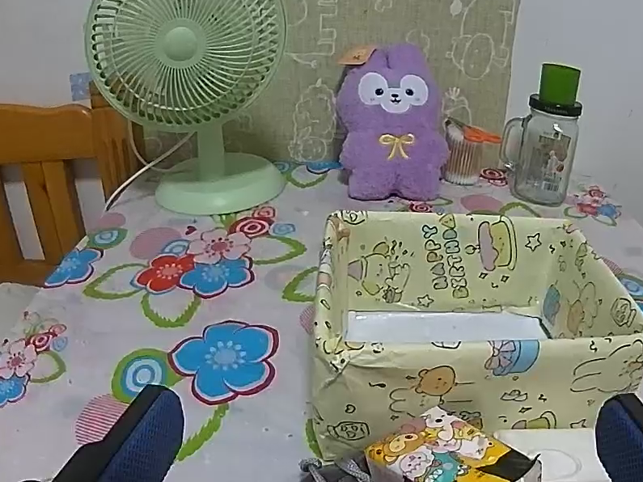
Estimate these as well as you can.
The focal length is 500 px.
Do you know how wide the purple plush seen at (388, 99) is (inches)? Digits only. 4.8
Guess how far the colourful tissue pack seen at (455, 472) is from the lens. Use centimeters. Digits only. 20.2
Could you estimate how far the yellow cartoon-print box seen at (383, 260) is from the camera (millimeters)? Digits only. 378
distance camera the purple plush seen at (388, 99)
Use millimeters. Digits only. 609
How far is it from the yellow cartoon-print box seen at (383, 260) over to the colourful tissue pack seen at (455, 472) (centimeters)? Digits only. 20.0
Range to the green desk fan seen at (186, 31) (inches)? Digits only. 16.5
